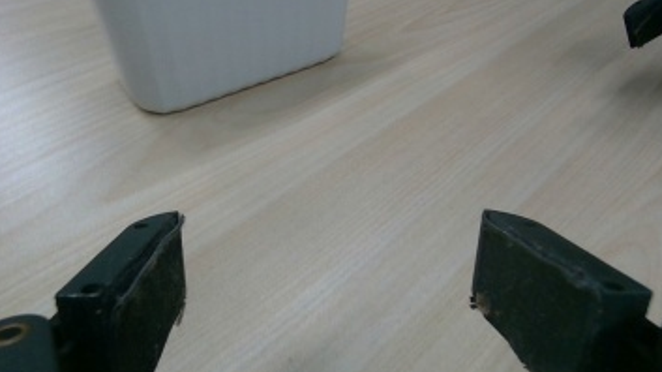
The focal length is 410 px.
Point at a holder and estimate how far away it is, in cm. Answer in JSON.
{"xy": [220, 36], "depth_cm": 21.3}
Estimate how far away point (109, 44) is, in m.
0.209
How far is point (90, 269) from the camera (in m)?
0.071
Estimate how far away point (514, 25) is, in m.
0.328
